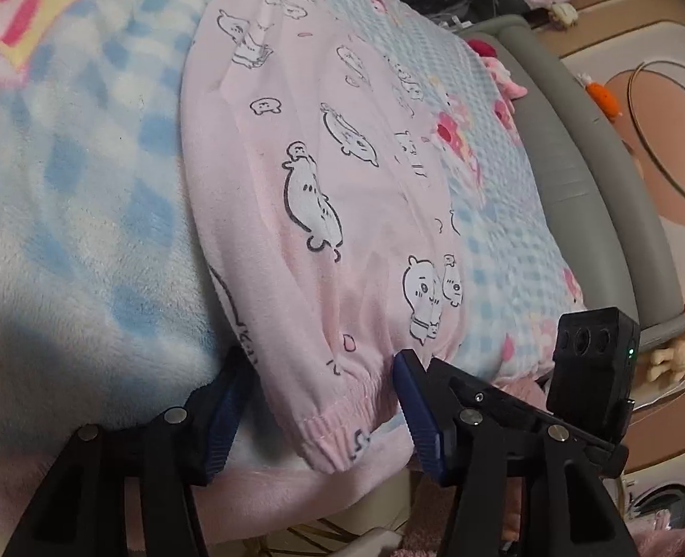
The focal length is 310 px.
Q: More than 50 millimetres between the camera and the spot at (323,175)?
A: Yes.
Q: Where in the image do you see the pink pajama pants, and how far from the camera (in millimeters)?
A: (329,182), 121 millimetres
